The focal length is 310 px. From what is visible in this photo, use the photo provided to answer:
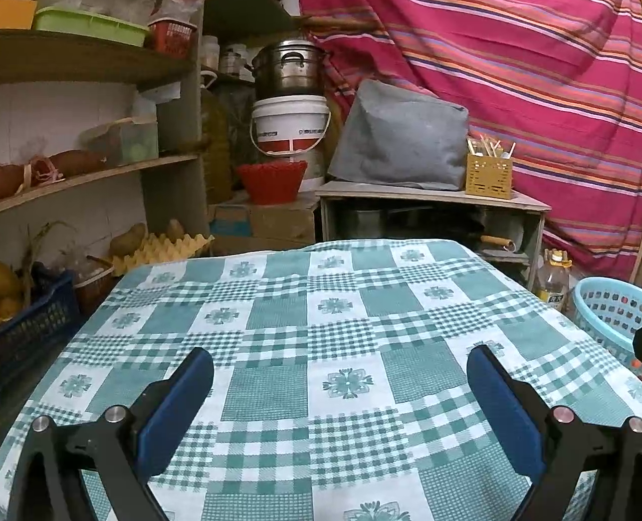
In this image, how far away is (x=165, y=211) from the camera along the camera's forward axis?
93.5 centimetres

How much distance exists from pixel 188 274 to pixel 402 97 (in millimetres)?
855

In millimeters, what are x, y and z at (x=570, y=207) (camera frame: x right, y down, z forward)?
(1128, -247, 1060)

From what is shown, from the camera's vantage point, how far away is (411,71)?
42.44 inches

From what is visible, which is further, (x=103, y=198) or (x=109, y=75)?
(x=103, y=198)

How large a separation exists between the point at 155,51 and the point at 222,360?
2.434 ft

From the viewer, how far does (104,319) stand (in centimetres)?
39.3

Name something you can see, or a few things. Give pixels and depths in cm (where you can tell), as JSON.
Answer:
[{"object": "blue crate", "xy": [13, 330]}, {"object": "low cabinet", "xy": [434, 214], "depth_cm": 111.7}]

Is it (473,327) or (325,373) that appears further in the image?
(473,327)

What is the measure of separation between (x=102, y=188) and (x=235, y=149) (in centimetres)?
57.7

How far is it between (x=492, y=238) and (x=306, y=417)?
81.3cm

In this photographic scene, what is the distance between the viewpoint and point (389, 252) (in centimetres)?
60.3

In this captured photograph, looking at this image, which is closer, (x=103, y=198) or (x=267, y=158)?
(x=103, y=198)

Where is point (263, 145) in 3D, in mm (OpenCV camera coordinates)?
(-220, -434, 1099)

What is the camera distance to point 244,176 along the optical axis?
0.938 meters

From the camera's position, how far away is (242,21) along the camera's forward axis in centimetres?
95.1

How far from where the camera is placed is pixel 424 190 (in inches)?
37.61

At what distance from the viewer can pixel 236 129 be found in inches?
45.55
